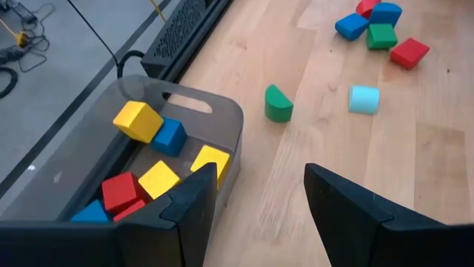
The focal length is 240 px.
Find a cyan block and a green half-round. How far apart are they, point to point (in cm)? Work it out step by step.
Cyan block: at (364, 99), depth ≈ 27.8 cm
Green half-round: at (279, 104), depth ≈ 26.7 cm
Difference across the image ≈ 10.1 cm
Depth difference = 27.8 - 26.7 = 1.1 cm
Total distance = √(difference across the image² + depth difference²) = √(10.1² + 1.1²) = 10.2 cm
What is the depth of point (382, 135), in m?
0.270
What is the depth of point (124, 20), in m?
1.898
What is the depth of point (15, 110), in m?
1.492
